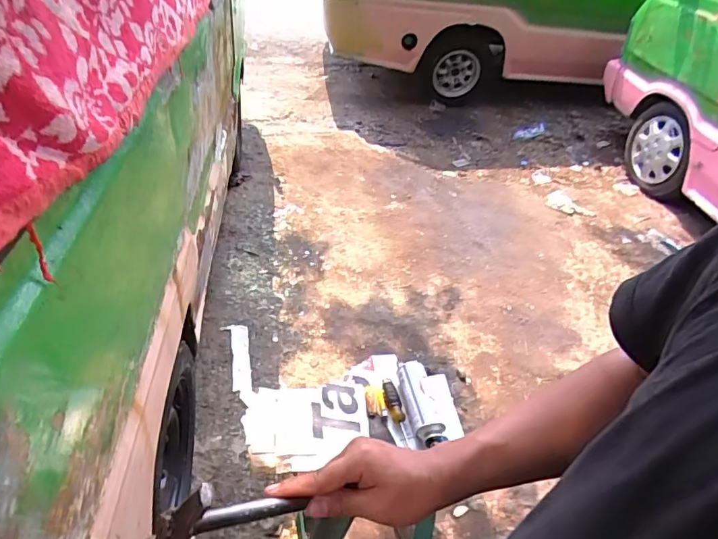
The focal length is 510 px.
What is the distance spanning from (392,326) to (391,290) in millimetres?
194

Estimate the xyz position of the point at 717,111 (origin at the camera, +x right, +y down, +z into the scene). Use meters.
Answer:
(1.554, -0.684, 2.260)

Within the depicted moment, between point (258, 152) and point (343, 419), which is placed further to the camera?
point (258, 152)

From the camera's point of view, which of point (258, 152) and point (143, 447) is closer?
point (143, 447)

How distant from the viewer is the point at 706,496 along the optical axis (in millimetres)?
208

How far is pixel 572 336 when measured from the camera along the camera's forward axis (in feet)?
6.334

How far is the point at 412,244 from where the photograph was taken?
2.273 metres

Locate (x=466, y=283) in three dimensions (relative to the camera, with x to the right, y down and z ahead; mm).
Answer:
(443, 57, 2115)

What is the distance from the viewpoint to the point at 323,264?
2114 mm

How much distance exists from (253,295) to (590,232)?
1.601m

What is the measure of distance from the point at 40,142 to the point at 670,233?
2.696 meters

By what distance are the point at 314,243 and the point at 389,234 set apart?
349 mm

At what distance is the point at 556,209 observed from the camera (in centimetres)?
255.1

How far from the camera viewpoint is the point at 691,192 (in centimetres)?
239.2

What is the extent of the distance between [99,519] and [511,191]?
2.457m

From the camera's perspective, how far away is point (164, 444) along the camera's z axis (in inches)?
46.01

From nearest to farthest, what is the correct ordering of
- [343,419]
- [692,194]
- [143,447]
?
[143,447] → [343,419] → [692,194]

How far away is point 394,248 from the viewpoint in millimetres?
2236

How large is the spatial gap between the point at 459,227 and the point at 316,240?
2.193 feet

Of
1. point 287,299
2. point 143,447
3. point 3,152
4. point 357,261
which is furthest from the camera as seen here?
point 357,261

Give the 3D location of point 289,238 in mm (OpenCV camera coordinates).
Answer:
(-311, -136, 2237)

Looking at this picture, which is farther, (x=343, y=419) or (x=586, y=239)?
(x=586, y=239)

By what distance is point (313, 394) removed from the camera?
3.598 ft
